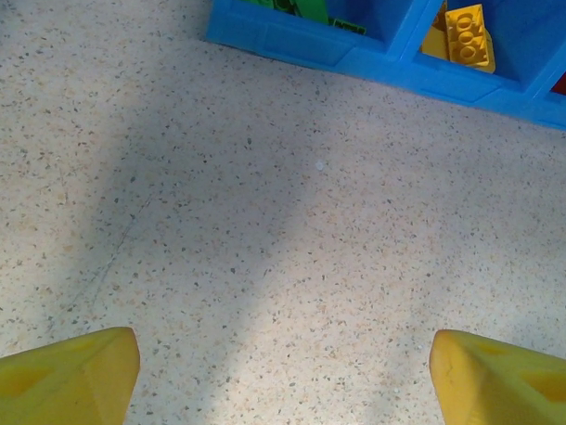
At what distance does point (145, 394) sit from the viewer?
22.6 cm

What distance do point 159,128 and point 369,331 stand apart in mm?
229

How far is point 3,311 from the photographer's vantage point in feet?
0.69

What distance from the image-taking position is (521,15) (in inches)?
13.63

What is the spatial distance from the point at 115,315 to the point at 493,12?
1.489ft

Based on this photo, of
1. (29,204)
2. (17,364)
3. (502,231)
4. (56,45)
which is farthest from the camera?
(502,231)

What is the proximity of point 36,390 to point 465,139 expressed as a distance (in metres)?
0.41

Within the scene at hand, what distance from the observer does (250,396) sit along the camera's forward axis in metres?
0.25

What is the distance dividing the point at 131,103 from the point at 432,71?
0.24 meters

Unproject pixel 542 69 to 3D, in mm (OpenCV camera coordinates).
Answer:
(229, -127, 320)

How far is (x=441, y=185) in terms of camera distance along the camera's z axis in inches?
13.92

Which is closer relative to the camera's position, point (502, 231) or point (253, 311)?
point (253, 311)

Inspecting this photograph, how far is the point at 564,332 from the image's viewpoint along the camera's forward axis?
0.36 m

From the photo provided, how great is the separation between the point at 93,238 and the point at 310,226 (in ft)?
0.52

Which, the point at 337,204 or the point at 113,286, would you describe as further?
the point at 337,204

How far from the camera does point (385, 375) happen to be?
0.29 m

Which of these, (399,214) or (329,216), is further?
(399,214)

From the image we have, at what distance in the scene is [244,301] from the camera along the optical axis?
10.31 inches

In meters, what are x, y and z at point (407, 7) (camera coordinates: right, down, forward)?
(0.090, -0.148, 0.261)

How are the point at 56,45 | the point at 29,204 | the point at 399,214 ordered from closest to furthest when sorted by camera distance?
1. the point at 29,204
2. the point at 56,45
3. the point at 399,214

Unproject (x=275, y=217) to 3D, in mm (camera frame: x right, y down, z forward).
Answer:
(-6, 4, 286)

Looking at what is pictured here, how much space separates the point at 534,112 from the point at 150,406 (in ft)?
1.35

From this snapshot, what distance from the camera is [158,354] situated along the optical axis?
234 millimetres
